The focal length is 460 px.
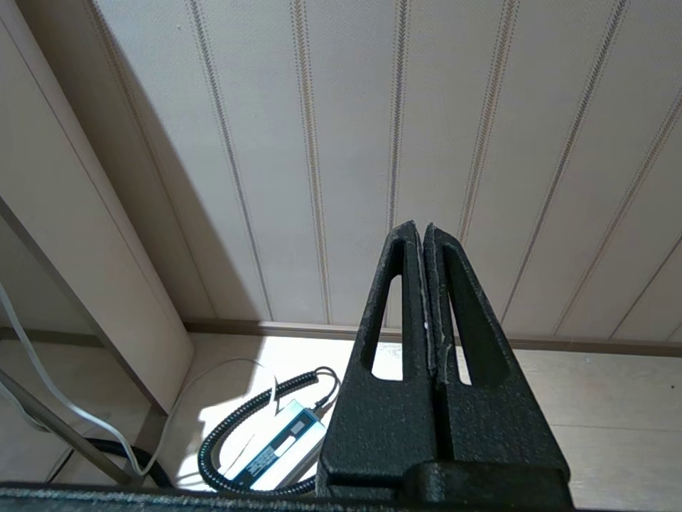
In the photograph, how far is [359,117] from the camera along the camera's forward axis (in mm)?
479

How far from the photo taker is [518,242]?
1.861ft

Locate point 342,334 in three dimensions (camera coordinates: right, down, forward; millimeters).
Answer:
(4, 134, 788)

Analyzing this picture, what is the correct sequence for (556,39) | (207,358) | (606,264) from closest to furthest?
(556,39), (606,264), (207,358)

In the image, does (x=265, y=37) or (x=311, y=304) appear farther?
(x=311, y=304)

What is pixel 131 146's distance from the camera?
567 millimetres

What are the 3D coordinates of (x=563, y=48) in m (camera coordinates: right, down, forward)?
(0.196, -0.184, 0.389)

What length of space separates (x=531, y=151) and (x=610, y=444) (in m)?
0.441

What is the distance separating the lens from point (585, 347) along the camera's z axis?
0.717 metres

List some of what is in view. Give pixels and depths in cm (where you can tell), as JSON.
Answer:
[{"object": "panelled wall", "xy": [490, 143], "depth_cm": 47.1}, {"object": "coiled black cable", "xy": [239, 412]}]

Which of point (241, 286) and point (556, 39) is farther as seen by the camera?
point (241, 286)

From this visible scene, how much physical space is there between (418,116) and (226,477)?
516 mm

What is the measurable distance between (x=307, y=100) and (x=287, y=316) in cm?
40.8

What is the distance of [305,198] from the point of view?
0.576 meters

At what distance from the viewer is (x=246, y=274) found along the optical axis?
28.11 inches

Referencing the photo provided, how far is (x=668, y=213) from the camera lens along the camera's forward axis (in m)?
0.500

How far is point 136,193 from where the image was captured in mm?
623

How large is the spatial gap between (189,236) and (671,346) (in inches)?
30.06
